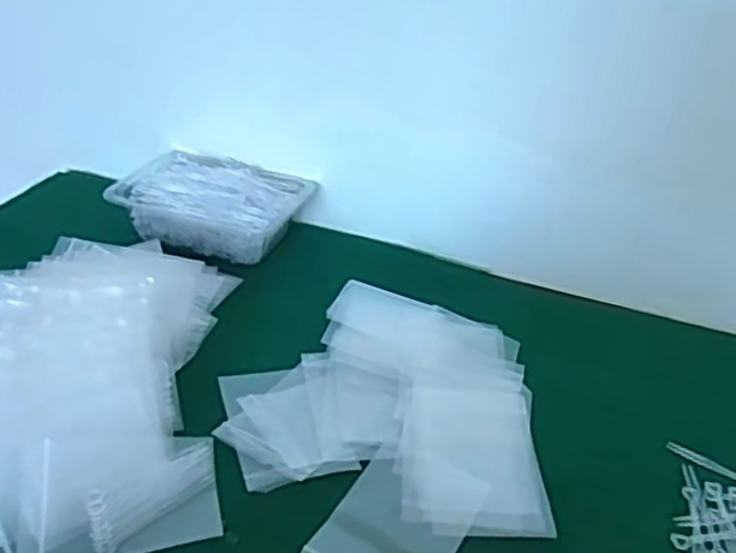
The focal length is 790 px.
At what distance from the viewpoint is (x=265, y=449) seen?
54.9 centimetres

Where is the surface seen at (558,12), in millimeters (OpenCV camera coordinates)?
(230, -318, 951)

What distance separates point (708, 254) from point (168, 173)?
2.010 feet

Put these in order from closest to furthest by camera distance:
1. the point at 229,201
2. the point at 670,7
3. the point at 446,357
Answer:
the point at 446,357 < the point at 229,201 < the point at 670,7

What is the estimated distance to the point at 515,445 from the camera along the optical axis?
569mm

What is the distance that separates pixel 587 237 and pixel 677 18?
27.7 cm

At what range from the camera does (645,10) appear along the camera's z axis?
91.2 cm

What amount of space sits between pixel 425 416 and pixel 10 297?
31.6 cm

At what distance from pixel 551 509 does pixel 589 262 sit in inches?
21.19

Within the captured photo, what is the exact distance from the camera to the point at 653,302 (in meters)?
0.953

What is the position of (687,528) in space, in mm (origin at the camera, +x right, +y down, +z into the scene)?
(212, 168, 526)

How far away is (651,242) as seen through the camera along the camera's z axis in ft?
3.134

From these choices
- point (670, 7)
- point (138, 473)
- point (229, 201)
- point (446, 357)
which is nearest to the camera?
point (138, 473)

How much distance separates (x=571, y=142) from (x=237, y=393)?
584 millimetres

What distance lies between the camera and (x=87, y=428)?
52.6 cm

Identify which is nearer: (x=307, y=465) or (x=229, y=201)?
(x=307, y=465)

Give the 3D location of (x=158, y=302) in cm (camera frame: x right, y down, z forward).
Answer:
(-15.8, 1.9, 59.4)

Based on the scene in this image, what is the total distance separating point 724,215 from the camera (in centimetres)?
91.0

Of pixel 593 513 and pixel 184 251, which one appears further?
pixel 184 251

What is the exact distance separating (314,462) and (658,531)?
0.233 m

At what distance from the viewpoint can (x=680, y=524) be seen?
527mm

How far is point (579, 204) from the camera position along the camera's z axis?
1.007 m

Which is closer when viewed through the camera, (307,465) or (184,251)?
(307,465)
